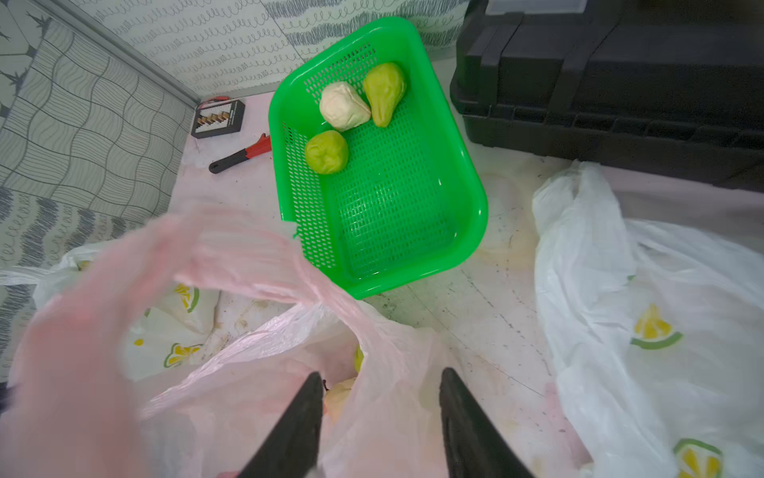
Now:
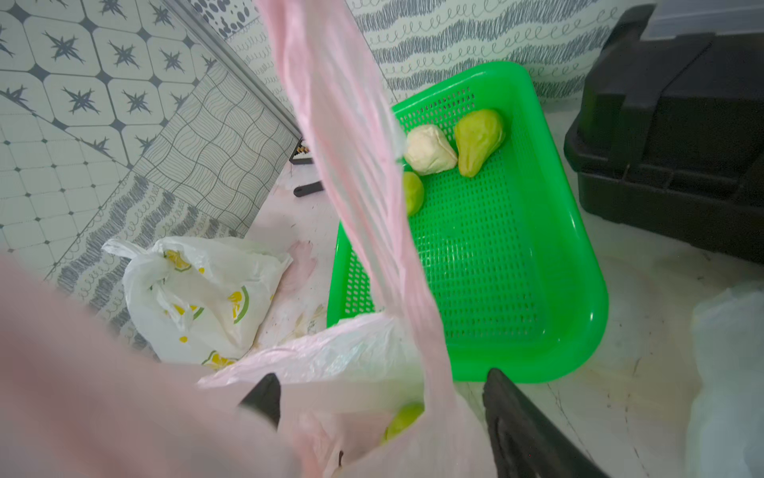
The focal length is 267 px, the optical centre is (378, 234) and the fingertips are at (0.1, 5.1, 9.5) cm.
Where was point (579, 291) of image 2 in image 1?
[470, 202]
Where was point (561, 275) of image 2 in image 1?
[459, 193]
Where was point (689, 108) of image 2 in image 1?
[516, 65]
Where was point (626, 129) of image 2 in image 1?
[485, 80]
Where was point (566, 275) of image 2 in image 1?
[462, 192]
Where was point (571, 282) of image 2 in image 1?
[465, 196]
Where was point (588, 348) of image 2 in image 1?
[479, 235]
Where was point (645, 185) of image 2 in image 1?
[501, 118]
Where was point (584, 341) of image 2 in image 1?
[476, 232]
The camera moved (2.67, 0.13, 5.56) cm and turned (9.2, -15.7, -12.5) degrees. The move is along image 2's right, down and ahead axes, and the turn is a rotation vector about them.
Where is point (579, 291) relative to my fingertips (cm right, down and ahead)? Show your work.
Same point in image 1: (470, 202)
Lens distortion: small, but non-square pixels can throw off triangulation
Depth by eye ≈ 20.7 cm
Right of the camera ≈ 15.6 cm
Down from the camera ≈ 4.2 cm
From the fingertips = (right, down, depth) - fingertips = (15.6, 4.2, 20.7) - (0.1, 5.1, 9.5) = (15.5, -0.9, 11.2) cm
Between the fingers? no
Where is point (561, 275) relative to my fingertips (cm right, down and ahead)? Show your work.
Same point in image 1: (459, 193)
Lens distortion: small, but non-square pixels can throw off triangulation
Depth by eye ≈ 24.0 cm
Right of the camera ≈ 16.4 cm
Down from the camera ≈ 3.5 cm
From the fingertips = (right, down, depth) - fingertips = (16.4, 3.5, 24.0) - (0.1, 5.1, 9.5) = (16.3, -1.6, 14.5) cm
Between the fingers? no
